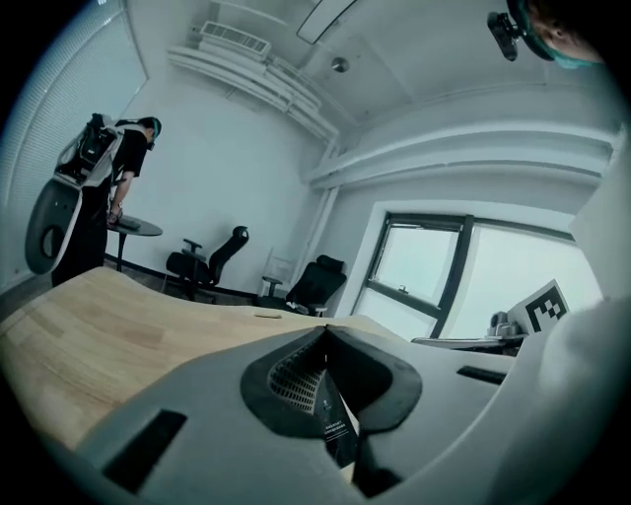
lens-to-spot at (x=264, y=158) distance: 1.89 meters
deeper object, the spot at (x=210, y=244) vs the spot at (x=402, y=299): The spot at (x=210, y=244)
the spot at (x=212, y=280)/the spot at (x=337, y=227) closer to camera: The spot at (x=212, y=280)
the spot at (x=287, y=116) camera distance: 1.90 meters
